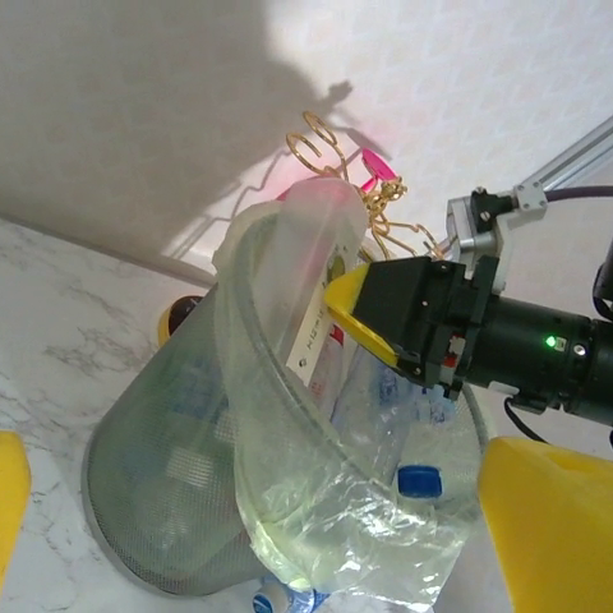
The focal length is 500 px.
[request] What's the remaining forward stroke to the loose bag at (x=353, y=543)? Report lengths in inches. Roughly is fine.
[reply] Approx. 4 inches
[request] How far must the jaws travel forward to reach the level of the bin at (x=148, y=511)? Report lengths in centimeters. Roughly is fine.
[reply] Approx. 19 centimeters
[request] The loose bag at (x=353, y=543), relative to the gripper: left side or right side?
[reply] Right
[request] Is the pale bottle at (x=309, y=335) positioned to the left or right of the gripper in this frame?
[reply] Right
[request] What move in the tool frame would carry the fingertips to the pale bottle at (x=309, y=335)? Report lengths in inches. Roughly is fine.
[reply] Right: 1 inch, then down: 4 inches, then forward: 8 inches
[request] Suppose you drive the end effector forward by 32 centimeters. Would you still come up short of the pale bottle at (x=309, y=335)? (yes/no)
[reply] No
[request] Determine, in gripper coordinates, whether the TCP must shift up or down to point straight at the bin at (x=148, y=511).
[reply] Down
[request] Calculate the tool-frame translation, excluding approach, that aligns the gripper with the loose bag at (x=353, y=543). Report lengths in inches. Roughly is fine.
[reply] Right: 2 inches, then down: 7 inches
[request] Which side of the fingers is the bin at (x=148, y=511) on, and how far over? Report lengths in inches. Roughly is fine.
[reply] Left: 3 inches
